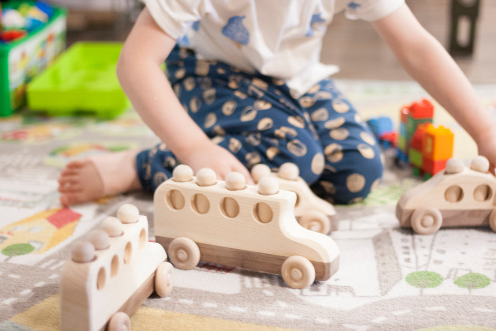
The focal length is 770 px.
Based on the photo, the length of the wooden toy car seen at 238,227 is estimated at 211mm.
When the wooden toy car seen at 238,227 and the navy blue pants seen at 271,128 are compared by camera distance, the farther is the navy blue pants.
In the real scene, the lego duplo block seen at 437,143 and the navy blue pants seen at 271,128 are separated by 235mm, point to point.
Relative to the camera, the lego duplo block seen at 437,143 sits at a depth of 1067mm.
